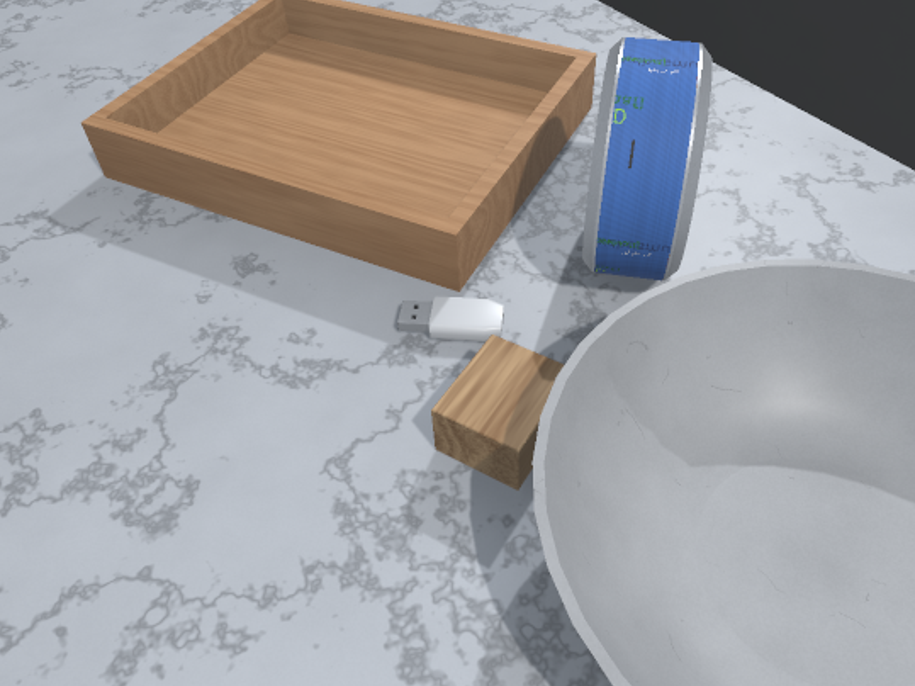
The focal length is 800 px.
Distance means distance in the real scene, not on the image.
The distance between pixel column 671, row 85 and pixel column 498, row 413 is 4.7 inches.
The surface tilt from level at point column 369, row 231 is 90°.
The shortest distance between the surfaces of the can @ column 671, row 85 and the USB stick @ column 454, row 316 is 1.3 inches.
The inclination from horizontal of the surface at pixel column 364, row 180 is 0°.
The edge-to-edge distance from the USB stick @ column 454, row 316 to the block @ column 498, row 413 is 0.6 inches.
